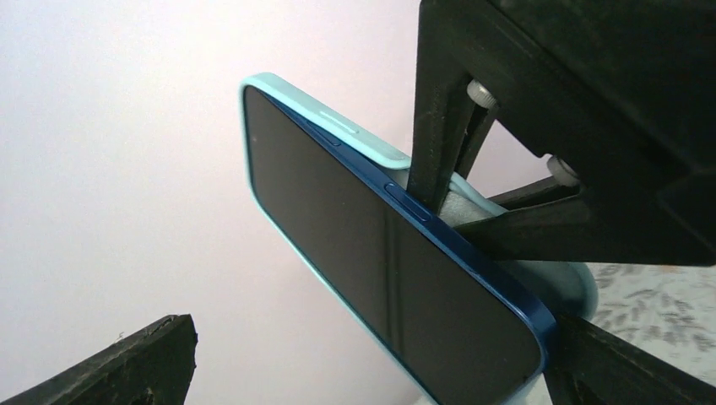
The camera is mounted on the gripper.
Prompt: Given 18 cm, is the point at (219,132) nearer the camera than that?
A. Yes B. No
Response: B

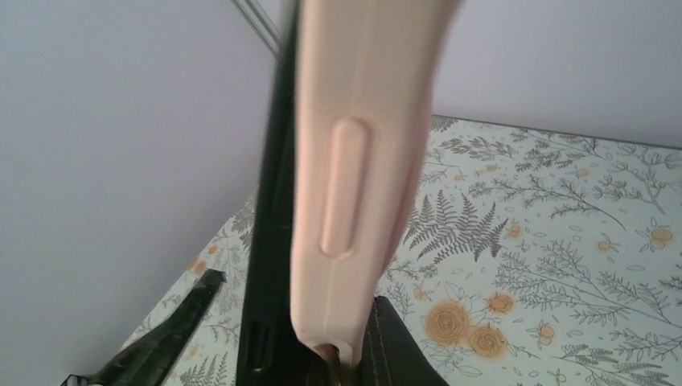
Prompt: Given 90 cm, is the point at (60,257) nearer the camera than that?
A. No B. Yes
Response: B

